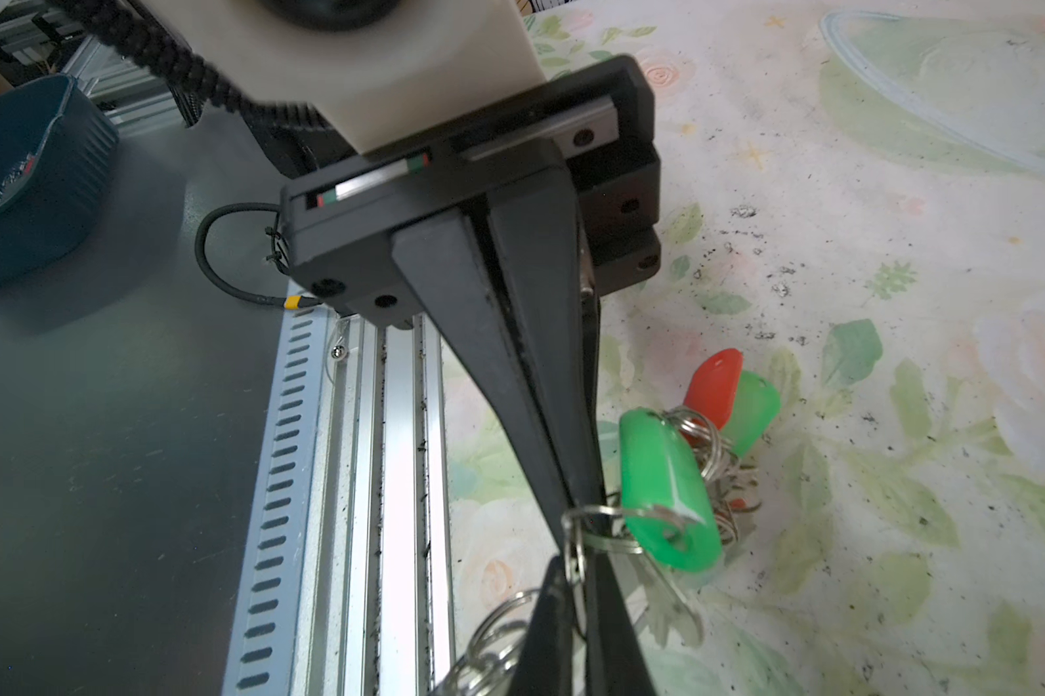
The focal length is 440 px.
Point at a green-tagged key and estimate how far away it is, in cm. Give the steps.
Position in the image: (663, 481)
Edges: (622, 503), (701, 480)
Apparent size = sqrt((701 - 622)**2 + (503 - 480)**2) = 82 px
True size ~ 1.9 cm
Distance = focal length * true size / apparent size = 440 * 1.9 / 82 = 10.2 cm
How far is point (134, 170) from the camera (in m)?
0.503
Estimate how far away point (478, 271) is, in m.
0.102
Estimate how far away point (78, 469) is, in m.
0.322
